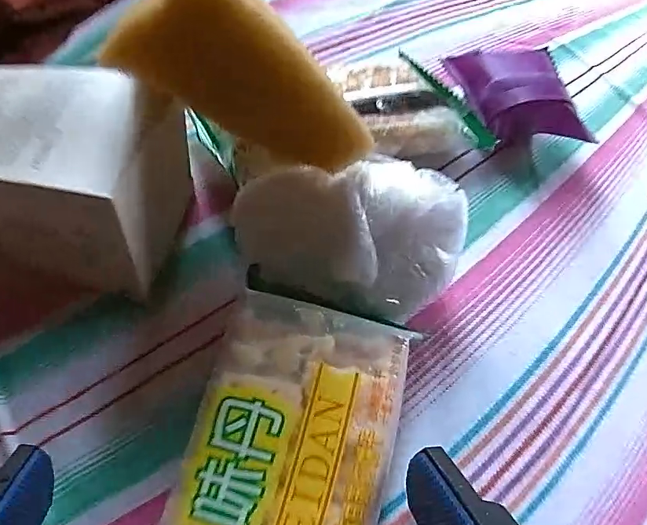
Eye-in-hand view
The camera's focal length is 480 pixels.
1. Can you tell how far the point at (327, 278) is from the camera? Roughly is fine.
133mm
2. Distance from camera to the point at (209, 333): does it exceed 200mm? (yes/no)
no
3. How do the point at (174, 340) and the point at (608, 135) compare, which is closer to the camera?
the point at (174, 340)
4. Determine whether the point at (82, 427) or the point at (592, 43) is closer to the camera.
the point at (82, 427)
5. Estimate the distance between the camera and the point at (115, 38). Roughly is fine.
95mm
